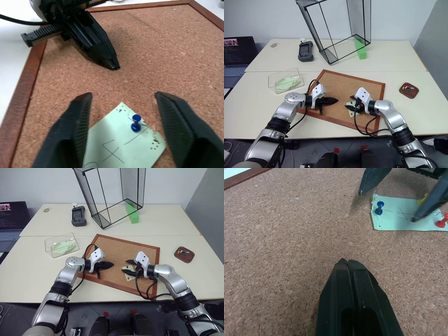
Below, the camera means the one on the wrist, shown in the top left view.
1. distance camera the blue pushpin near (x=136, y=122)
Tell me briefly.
I'd estimate 0.107 meters.
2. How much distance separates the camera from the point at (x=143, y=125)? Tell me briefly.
Its depth is about 0.112 meters.
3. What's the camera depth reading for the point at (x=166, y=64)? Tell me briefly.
The depth is 0.161 meters.
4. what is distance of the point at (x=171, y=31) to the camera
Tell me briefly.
0.207 meters, roughly.
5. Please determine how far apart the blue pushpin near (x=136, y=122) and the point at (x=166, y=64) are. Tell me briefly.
It comes to 0.088 meters.
